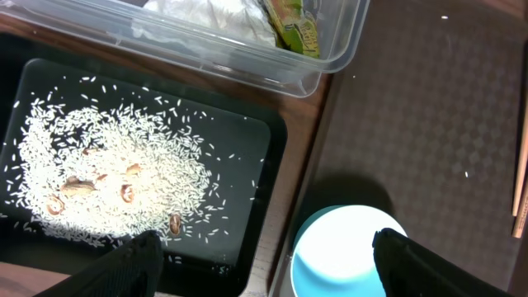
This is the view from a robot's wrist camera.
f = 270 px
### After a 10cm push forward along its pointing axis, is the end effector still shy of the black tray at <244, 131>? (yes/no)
Yes

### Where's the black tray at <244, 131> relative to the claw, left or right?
Left

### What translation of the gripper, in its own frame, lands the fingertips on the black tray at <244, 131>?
2.2cm to the left, 3.5cm down, 19.0cm forward

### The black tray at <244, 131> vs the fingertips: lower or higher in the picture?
Higher

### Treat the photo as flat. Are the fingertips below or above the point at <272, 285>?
Above

